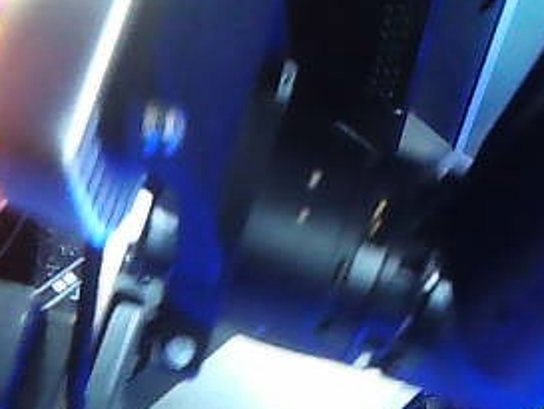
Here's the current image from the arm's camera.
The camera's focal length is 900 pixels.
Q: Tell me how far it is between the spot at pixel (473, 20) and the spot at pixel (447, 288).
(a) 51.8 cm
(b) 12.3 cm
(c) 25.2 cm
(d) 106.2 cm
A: b
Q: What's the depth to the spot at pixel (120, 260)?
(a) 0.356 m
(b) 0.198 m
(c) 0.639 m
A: b
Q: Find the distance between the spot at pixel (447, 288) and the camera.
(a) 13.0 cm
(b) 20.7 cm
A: b
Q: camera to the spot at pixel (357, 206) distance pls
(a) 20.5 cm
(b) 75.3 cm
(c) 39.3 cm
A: a
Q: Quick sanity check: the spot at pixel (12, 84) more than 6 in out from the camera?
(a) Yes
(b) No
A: b
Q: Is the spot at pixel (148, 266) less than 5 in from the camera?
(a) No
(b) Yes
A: a
